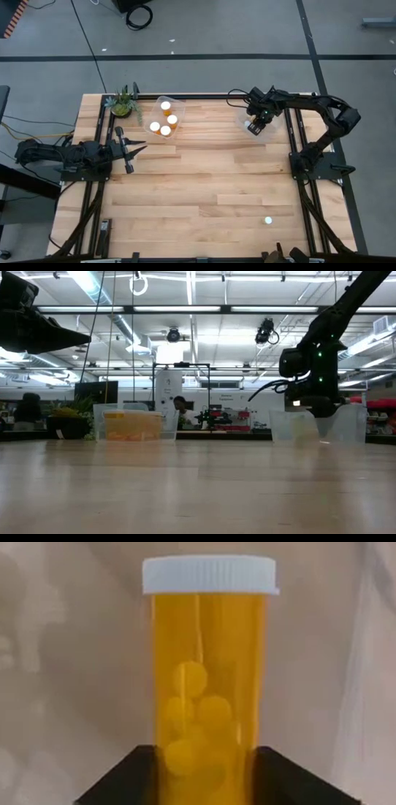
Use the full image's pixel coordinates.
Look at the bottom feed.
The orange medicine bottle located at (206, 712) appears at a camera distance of 0.09 m.
